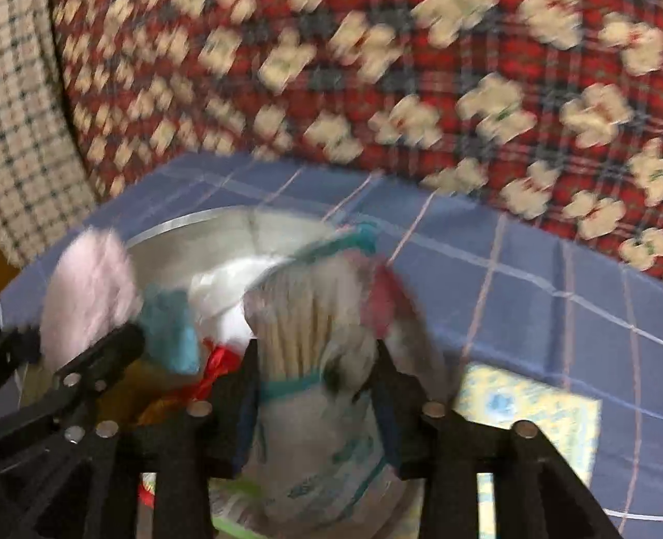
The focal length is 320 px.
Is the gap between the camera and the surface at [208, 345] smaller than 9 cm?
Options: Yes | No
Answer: No
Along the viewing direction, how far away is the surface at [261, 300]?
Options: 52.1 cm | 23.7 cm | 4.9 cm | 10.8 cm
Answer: 10.8 cm
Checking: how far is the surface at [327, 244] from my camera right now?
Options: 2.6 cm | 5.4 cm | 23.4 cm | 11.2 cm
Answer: 11.2 cm
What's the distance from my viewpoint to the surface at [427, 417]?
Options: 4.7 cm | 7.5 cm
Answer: 7.5 cm
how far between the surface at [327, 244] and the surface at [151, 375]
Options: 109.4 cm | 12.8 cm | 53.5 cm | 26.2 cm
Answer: 12.8 cm
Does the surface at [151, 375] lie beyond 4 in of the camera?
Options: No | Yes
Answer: Yes
